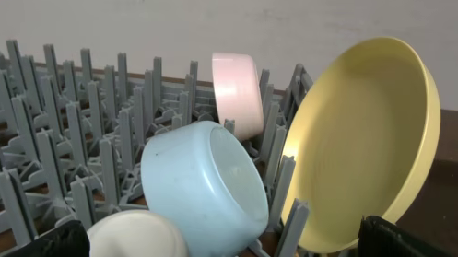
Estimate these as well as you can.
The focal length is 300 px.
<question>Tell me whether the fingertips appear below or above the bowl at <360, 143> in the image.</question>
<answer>below</answer>
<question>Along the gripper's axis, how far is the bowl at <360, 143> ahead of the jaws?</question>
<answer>approx. 15.3 cm</answer>
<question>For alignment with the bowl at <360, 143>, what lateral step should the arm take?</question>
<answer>right by 12.0 cm</answer>
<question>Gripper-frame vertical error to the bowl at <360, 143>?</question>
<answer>down by 5.2 cm</answer>
